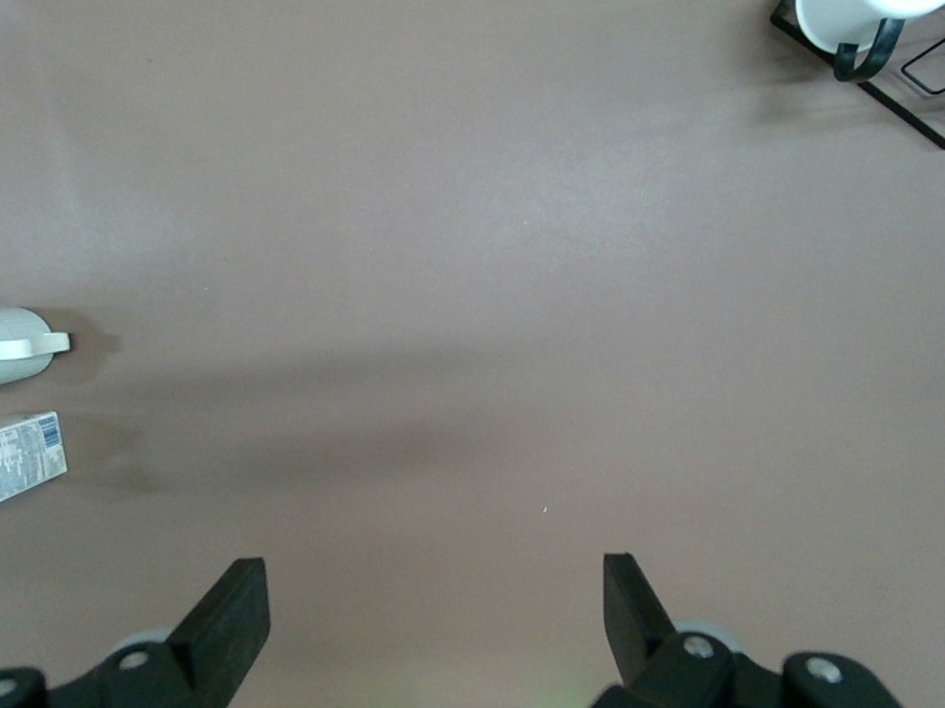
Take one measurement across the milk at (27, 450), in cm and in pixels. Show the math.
True size ≈ 7.3 cm
Opposite edges: (21, 419), (35, 487)
Size in pixels = sqrt((35 - 21)^2 + (487 - 419)^2) = 69 px
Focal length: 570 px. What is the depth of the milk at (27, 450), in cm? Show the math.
Distance from the camera = focal length * true size / size in pixels = 570 * 7.3 / 69 = 60.3 cm
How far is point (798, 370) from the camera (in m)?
0.60
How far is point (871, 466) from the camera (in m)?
0.62
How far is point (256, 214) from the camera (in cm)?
59.2
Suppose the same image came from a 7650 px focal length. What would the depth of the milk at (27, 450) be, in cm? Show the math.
Distance from the camera = focal length * true size / size in pixels = 7650 * 7.3 / 69 = 809.3 cm
